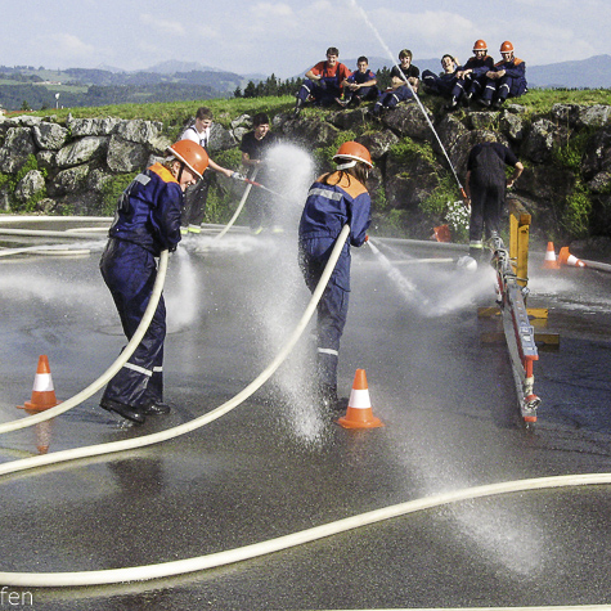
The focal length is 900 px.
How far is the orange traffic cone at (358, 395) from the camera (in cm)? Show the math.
Endpoints: (360, 368), (360, 428)
Physical size ≈ 39.3 cm
Size in the image = 428 - 368 = 60 px
Depth = focal length * physical size / size in the image = 900 * 39.3 / 60 = 589.5 cm
